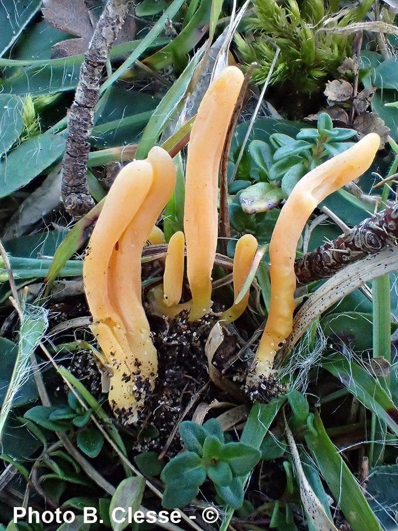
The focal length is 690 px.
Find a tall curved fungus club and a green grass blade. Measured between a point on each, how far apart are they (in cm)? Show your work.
Tall curved fungus club: pixel (126, 279), depth ≈ 11.6 cm
Green grass blade: pixel (381, 352), depth ≈ 12.4 cm
Difference in the image plane ≈ 4.7 cm
Depth difference = 12.4 - 11.6 = 0.8 cm
Total distance = √(difference in the image plane² + depth difference²) = √(4.7² + 0.8²) = 4.8 cm
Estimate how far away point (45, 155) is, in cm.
13.9
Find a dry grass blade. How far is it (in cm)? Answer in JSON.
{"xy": [224, 160], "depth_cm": 12.5}
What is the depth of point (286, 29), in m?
0.15
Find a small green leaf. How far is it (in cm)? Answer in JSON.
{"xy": [44, 419], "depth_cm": 11.9}
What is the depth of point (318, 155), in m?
0.14
